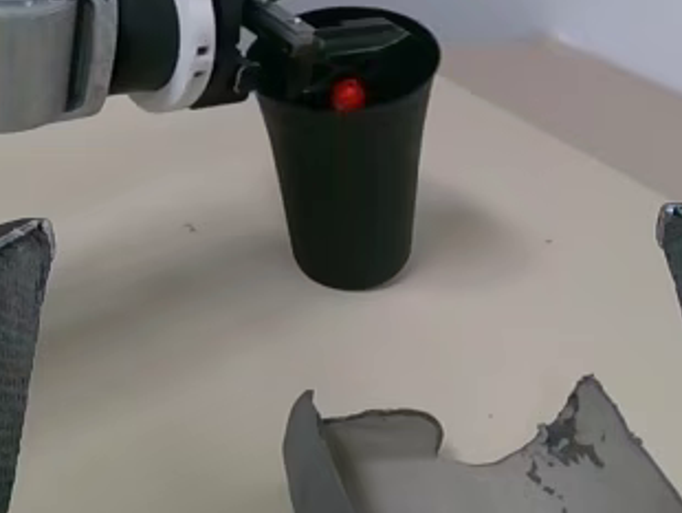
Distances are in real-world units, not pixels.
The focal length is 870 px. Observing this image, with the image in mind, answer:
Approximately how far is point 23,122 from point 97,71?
0.102 ft

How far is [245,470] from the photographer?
0.31m

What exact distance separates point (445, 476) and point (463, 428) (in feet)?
0.09

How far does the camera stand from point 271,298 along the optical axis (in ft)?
1.37

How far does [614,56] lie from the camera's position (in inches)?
31.57

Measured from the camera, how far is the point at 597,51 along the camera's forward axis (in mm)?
816

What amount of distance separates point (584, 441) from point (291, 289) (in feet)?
0.52

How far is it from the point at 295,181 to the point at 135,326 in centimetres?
9.9

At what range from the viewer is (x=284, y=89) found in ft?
1.21

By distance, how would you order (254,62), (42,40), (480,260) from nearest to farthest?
(42,40) → (254,62) → (480,260)

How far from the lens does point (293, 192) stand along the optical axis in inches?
16.30

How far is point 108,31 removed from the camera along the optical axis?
0.29m

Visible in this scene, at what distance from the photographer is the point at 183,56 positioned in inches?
12.41

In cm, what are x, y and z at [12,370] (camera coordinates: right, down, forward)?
(-3.3, 1.2, 8.7)

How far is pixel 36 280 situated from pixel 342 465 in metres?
0.23

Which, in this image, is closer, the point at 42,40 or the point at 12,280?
the point at 12,280

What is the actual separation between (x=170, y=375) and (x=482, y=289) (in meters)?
0.17

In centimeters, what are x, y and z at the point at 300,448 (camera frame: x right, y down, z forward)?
(-1.4, 6.3, 29.4)

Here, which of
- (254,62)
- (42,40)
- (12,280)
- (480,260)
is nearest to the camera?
(12,280)

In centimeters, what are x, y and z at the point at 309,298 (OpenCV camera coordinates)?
(-1.5, 1.9, 42.0)

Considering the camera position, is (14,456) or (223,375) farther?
(223,375)

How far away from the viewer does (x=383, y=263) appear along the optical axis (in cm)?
43.1

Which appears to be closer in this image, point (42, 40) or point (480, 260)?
point (42, 40)
